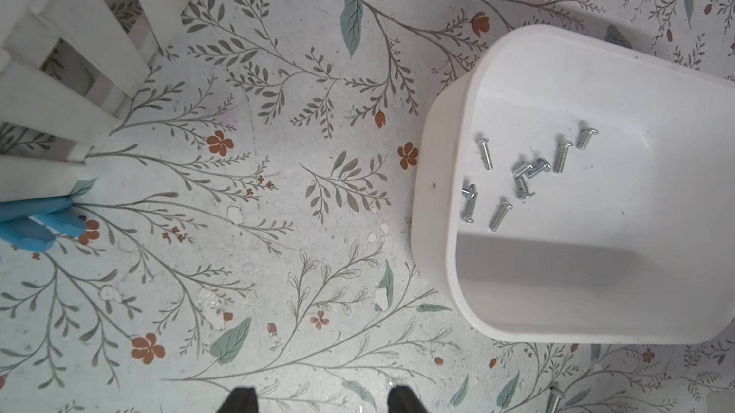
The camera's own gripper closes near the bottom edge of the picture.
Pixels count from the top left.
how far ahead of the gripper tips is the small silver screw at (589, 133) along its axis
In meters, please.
0.193m in the pointing direction.

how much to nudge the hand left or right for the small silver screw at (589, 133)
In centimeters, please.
20.2cm to the right.

